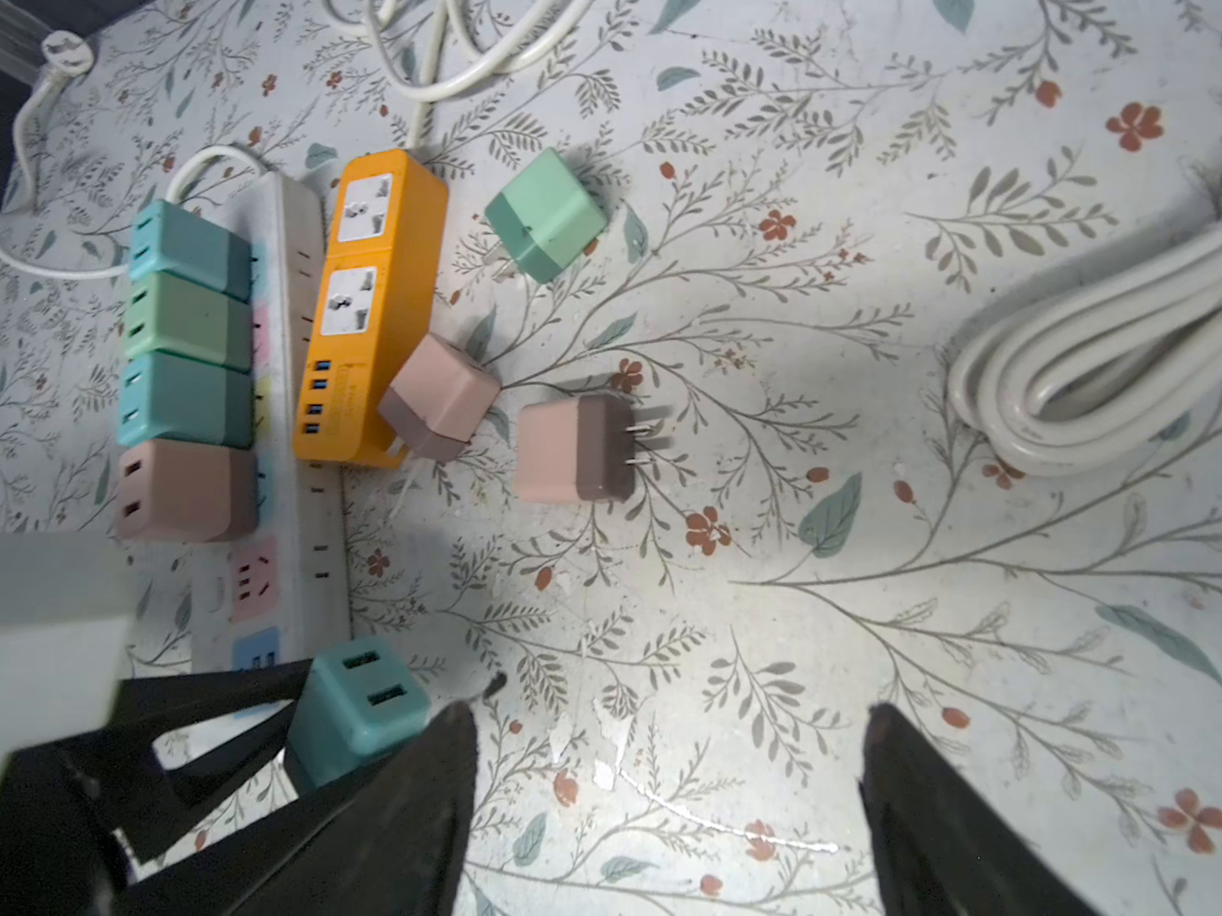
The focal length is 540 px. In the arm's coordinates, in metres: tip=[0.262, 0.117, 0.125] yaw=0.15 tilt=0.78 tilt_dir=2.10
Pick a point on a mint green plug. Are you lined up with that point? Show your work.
Mint green plug: pixel (544, 212)
Where the gripper would land if lowered straight down: (786, 652)
Error right in the picture ≈ -0.098 m
Error up in the picture ≈ 0.179 m
Picture right, in the arm's axes = (cos(yaw), sin(yaw)) = (cos(0.15), sin(0.15)) = (0.989, 0.149)
Picture up, in the arm's axes = (-sin(yaw), cos(yaw)) = (-0.149, 0.989)
Move = error right × picture right + error up × picture up = -0.098 × (0.989, 0.149) + 0.179 × (-0.149, 0.989) = (-0.124, 0.162) m
New position = tip + move = (0.262, 0.117) + (-0.124, 0.162) = (0.138, 0.279) m
Distance to move = √((-0.124)² + 0.162²) = 0.204 m
Lined up (within 0.02 m)? 0.204 ≥ 0.02, so no
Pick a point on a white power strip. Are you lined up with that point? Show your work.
White power strip: pixel (302, 234)
Where the gripper would land if lowered straight down: (786, 652)
Error right in the picture ≈ -0.282 m
Error up in the picture ≈ 0.216 m
Picture right, in the arm's axes = (cos(yaw), sin(yaw)) = (cos(0.15), sin(0.15)) = (0.989, 0.149)
Picture up, in the arm's axes = (-sin(yaw), cos(yaw)) = (-0.149, 0.989)
Move = error right × picture right + error up × picture up = -0.282 × (0.989, 0.149) + 0.216 × (-0.149, 0.989) = (-0.311, 0.172) m
New position = tip + move = (0.262, 0.117) + (-0.311, 0.172) = (-0.049, 0.289) m
Distance to move = √((-0.311)² + 0.172²) = 0.355 m
Lined up (within 0.02 m)? 0.355 ≥ 0.02, so no
